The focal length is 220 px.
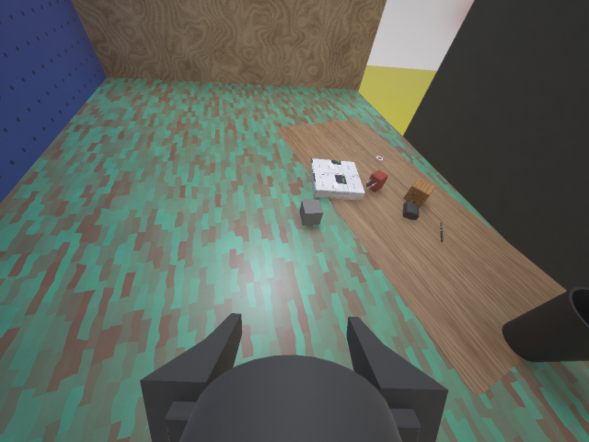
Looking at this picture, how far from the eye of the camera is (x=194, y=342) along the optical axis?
9.91 inches

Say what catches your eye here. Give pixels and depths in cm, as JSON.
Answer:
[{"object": "block", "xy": [310, 212], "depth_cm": 36.2}, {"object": "cube", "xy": [419, 191], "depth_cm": 43.1}, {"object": "cup", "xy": [552, 329], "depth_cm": 24.2}, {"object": "plug", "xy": [410, 210], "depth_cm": 41.5}, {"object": "charger", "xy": [376, 180], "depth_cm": 44.4}, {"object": "box", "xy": [335, 180], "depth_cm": 44.2}]

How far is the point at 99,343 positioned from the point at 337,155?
53.0 cm

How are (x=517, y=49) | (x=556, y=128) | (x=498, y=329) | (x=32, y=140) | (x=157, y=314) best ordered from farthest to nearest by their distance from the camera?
(x=517, y=49)
(x=556, y=128)
(x=32, y=140)
(x=498, y=329)
(x=157, y=314)

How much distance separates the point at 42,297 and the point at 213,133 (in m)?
0.428

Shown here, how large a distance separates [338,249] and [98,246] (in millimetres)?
356

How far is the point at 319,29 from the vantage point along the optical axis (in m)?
0.698

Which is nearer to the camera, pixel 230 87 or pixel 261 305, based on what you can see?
pixel 261 305

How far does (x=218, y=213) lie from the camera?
37.9 cm

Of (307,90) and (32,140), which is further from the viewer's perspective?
(307,90)

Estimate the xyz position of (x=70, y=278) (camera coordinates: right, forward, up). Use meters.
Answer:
(-0.287, 0.280, -0.074)

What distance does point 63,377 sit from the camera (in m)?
0.219

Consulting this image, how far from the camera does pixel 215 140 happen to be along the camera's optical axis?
0.521 metres

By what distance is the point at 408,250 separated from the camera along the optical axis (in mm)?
374

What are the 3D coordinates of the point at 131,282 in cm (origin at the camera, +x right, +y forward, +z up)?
(-21.4, 28.6, -8.0)

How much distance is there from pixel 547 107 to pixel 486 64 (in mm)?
251

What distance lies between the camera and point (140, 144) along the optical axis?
1.566ft

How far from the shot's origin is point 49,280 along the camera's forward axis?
10.86 inches
